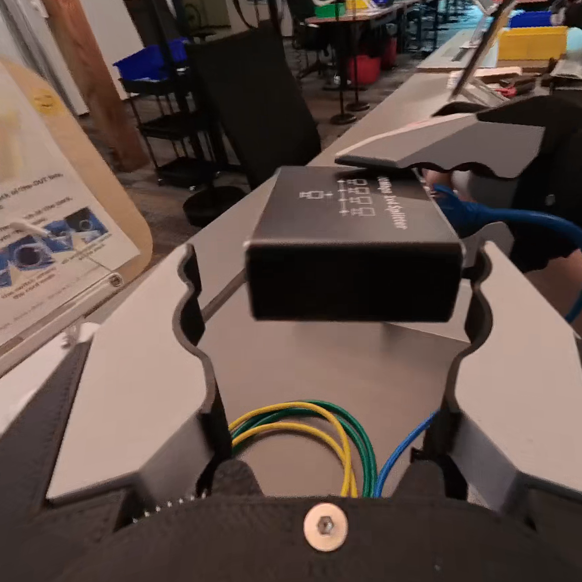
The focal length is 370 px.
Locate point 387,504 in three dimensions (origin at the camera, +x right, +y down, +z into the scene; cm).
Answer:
(1.4, 3.0, 5.3)

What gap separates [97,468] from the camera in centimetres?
6.8

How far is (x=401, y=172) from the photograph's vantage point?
0.504 feet

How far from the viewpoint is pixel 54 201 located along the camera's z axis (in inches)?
15.01

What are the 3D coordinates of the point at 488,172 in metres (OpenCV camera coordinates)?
(0.098, -0.059, 0.165)

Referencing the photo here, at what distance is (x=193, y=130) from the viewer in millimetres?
2000

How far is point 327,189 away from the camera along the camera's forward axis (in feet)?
0.443

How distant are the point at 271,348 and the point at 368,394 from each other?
0.457 feet

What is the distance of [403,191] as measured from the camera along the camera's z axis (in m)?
0.135

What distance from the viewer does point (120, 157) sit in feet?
9.625

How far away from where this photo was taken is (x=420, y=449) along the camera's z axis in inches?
13.87

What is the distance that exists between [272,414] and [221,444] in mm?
341

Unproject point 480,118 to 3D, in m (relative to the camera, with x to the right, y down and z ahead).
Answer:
(0.086, -0.078, 0.150)

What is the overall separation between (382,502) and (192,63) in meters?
1.030

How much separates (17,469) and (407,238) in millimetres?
96

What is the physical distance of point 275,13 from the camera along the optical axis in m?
2.843
